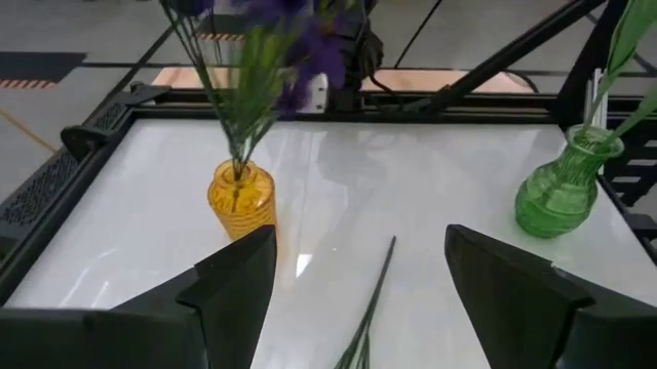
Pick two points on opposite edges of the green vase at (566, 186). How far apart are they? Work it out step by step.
Actual span ≈ 12.6 cm
Edges: (528, 231), (601, 146)
Apparent span = √((601 − 528)² + (231 − 146)²) = 112 px
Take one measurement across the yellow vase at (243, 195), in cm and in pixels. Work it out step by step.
Actual span ≈ 6.8 cm
Edges: (211, 207), (273, 185)
Apparent span = √((273 − 211)² + (207 − 185)²) = 66 px
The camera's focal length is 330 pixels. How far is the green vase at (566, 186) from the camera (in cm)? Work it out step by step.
Depth = focal length × actual span ÷ apparent span = 330 × 12.6 ÷ 112 = 37.1 cm
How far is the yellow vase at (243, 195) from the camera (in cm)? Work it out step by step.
Depth = focal length × actual span ÷ apparent span = 330 × 6.8 ÷ 66 = 34.0 cm
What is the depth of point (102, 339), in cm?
3.7
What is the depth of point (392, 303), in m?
0.35
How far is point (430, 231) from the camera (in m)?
0.41
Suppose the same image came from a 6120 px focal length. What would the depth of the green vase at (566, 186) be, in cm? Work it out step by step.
Depth = focal length × actual span ÷ apparent span = 6120 × 12.6 ÷ 112 = 688.5 cm
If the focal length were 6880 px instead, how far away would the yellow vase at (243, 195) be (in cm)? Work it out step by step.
Depth = focal length × actual span ÷ apparent span = 6880 × 6.8 ÷ 66 = 708.8 cm
